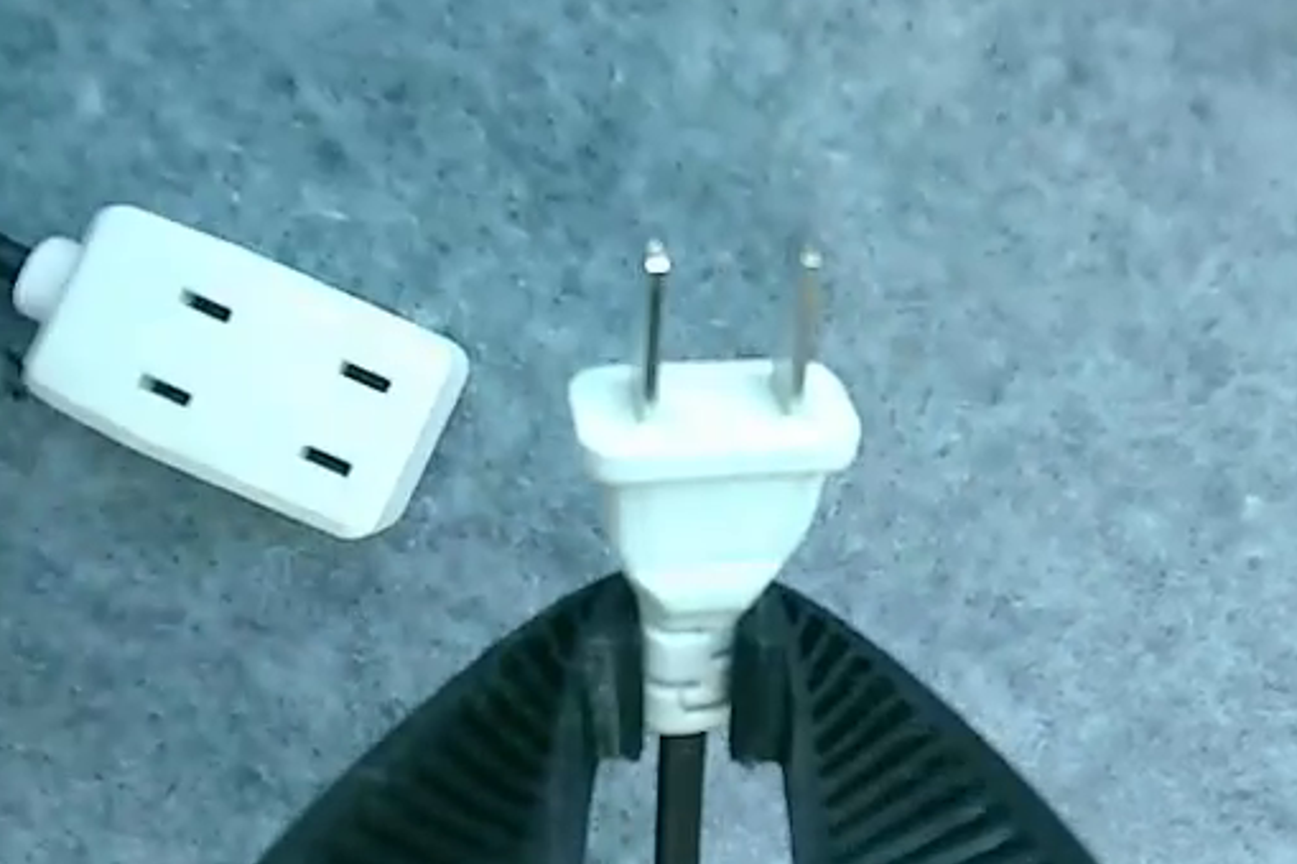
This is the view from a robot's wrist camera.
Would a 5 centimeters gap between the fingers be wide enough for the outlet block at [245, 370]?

yes

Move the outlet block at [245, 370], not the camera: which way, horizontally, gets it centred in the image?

right

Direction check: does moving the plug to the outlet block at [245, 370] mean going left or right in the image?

left

